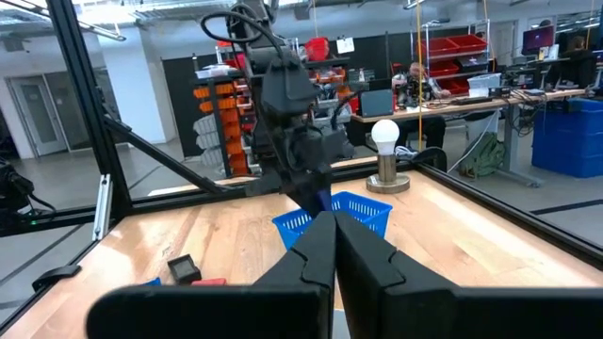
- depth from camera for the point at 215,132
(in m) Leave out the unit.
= 2.53
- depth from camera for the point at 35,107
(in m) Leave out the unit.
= 4.30
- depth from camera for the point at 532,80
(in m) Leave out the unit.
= 3.38
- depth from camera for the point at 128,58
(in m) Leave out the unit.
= 4.32
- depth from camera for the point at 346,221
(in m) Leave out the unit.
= 0.09
